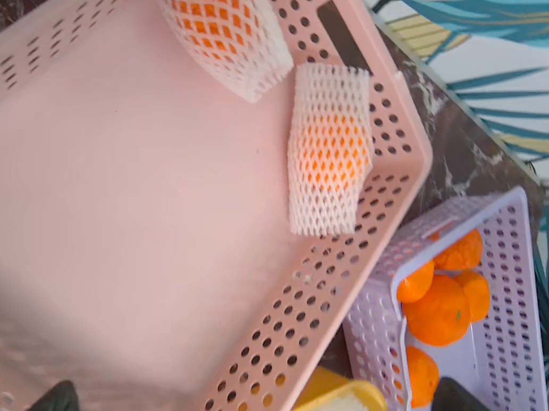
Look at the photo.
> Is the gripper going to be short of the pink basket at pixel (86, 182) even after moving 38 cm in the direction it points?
No.
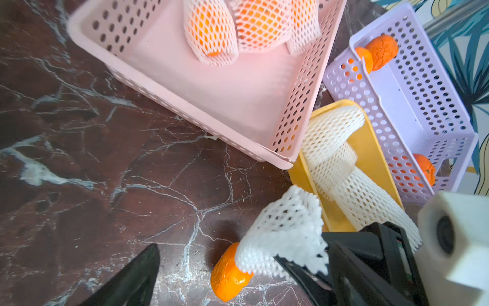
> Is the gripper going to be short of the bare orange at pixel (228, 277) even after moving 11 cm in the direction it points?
No.
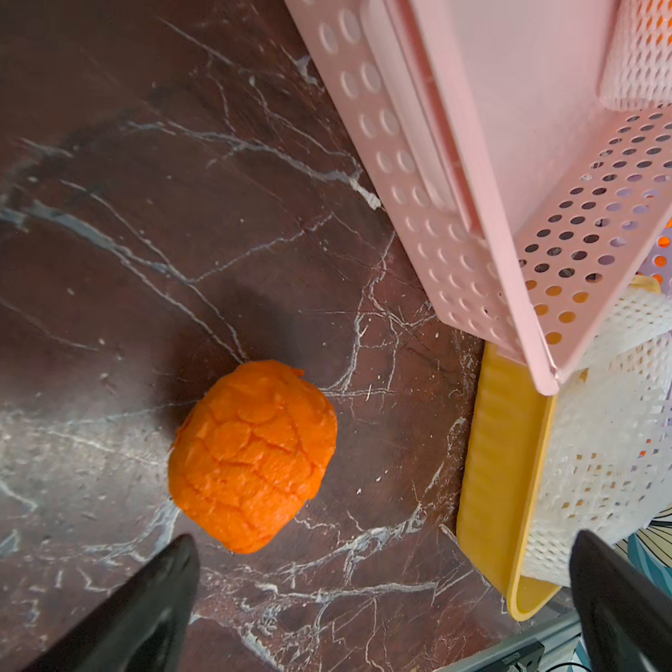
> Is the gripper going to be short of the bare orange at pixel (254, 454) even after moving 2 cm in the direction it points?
Yes.
